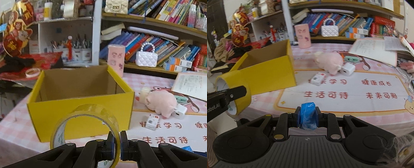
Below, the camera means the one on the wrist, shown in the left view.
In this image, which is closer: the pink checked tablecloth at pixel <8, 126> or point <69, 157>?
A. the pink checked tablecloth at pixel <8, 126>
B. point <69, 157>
B
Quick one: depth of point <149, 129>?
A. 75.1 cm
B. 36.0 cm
B
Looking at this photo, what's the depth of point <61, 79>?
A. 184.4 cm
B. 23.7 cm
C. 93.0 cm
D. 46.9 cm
D
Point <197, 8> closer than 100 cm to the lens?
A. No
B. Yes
B
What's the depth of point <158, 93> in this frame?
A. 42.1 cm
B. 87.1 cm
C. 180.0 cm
A
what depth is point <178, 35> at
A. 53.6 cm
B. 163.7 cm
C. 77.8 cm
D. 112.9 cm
C
